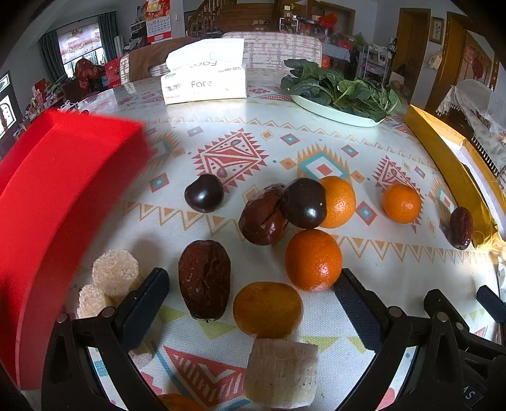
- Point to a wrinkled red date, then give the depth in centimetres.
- column 205, row 285, 8.7 centimeters
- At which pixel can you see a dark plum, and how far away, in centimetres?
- column 304, row 203, 9.6 centimeters
